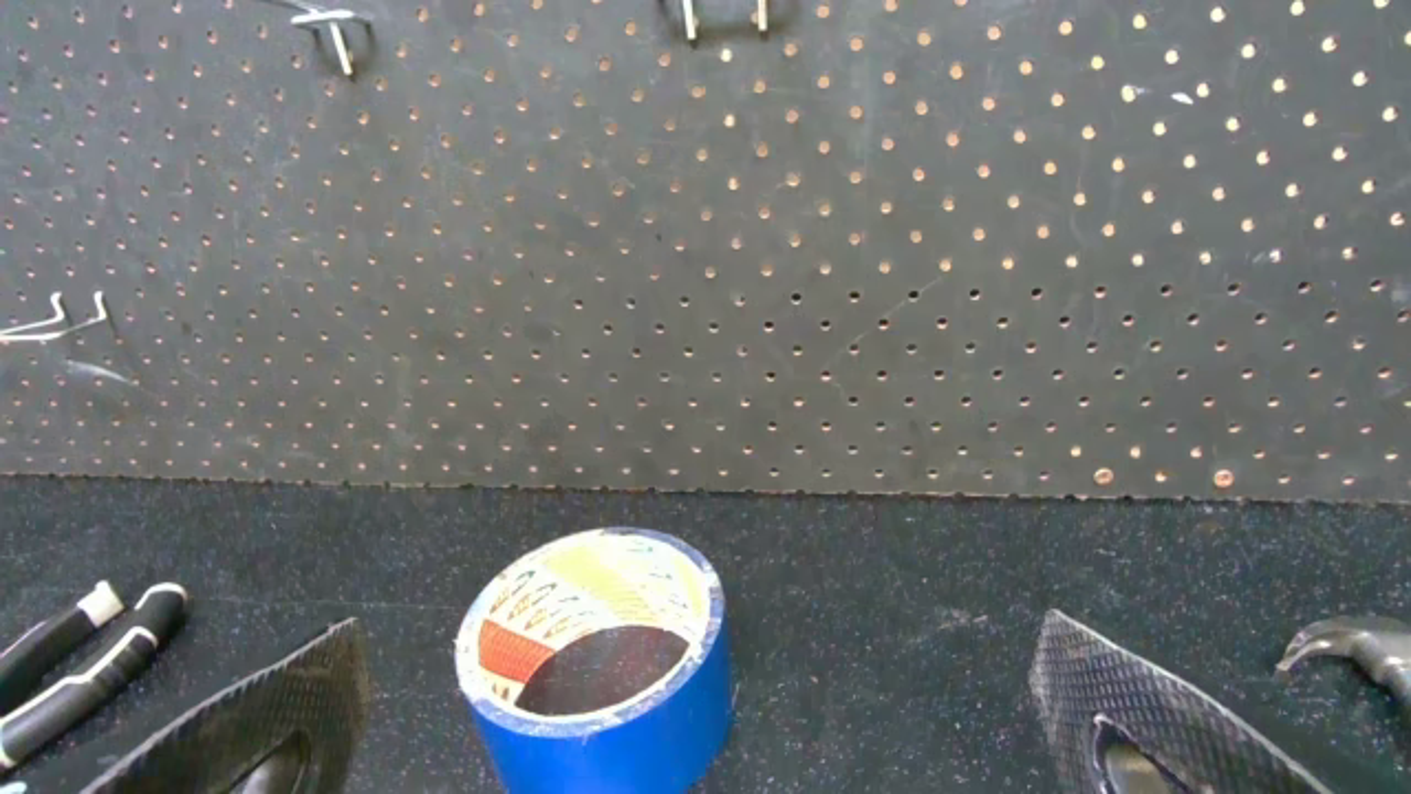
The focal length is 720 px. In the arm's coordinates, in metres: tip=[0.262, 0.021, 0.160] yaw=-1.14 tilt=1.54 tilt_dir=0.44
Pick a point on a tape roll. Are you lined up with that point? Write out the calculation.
Tape roll: at (598, 649)
Where the gripper would land, going straight down: below the image
Offset right in the image ≈ -0.057 m
Offset up in the image ≈ 0.129 m
Image right, in the arm's axes = (cos(yaw), sin(yaw)) = (cos(-1.14), sin(-1.14)) = (0.418, -0.909)
Image up, in the arm's axes = (-sin(yaw), cos(yaw)) = (0.909, 0.418)
Move = offset right × image right + offset up × image up = -0.057 × (0.418, -0.909) + 0.129 × (0.909, 0.418) = (0.093, 0.106) m
New position = tip + move = (0.262, 0.021) + (0.093, 0.106) = (0.355, 0.127) m
Distance to move = √(0.093² + 0.106²) = 0.141 m
Lined up (within 0.02 m)? 0.141 ≥ 0.02, so no
